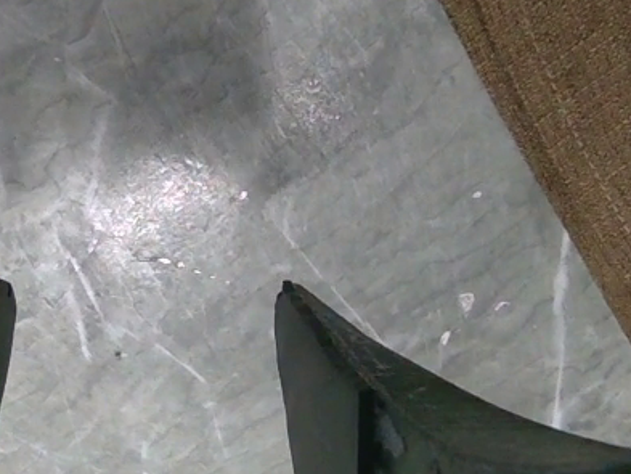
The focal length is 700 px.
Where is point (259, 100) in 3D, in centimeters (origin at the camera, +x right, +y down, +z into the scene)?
(-1.3, -3.1, 15.9)

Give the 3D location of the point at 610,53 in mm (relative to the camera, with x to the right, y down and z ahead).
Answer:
(64, -41, 169)

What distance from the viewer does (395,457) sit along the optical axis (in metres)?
0.074

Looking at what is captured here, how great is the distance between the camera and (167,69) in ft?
0.495

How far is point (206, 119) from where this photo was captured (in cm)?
15.9

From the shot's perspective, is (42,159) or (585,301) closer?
(42,159)

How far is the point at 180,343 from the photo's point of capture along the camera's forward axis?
7.54 inches

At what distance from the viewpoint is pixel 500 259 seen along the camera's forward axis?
198 millimetres

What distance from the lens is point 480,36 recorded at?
161mm

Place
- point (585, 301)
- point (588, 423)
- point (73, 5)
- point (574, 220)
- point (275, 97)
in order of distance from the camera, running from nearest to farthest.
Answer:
point (73, 5), point (275, 97), point (574, 220), point (585, 301), point (588, 423)

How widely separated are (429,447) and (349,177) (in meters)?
0.112

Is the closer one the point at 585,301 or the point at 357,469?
the point at 357,469

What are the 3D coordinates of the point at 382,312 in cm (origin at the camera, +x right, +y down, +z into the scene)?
(1.7, 2.1, 19.9)

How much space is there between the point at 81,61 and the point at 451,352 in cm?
13.2

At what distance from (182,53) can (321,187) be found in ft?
0.159

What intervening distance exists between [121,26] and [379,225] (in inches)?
3.23

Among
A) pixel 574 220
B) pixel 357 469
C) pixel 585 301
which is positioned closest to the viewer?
pixel 357 469

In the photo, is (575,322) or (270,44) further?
(575,322)

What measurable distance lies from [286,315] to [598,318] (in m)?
0.116

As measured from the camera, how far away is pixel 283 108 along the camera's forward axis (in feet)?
0.531

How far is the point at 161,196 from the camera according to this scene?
0.167 m

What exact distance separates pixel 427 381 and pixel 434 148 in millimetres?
89

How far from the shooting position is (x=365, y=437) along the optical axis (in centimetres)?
8.5
